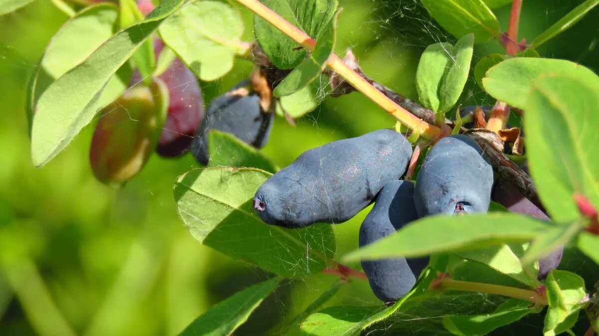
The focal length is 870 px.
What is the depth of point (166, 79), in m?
0.159
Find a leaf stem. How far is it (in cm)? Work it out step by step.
Location: (487, 290)
Endpoints: (432, 281), (546, 298)
Apparent size = sqrt((546 - 432)^2 + (298 - 281)^2) = 115 px
True size ≈ 1.6 cm
Depth = focal length * true size / apparent size = 870 * 1.6 / 115 = 12.1 cm
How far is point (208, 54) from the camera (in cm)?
14.3
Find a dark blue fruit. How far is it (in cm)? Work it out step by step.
Location: (333, 180)
Endpoints: (258, 214), (411, 146)
Apparent size = sqrt((411 - 258)^2 + (214 - 146)^2) = 167 px
True size ≈ 2.0 cm
Depth = focal length * true size / apparent size = 870 * 2.0 / 167 = 10.4 cm
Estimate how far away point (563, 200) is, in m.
0.078
